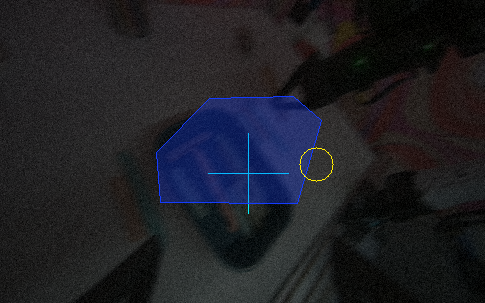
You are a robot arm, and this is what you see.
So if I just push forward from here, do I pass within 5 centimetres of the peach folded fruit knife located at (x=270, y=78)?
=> Nope.
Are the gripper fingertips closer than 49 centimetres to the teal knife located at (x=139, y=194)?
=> Yep.
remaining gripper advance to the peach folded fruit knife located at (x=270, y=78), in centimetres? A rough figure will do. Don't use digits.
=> Twenty-seven centimetres.
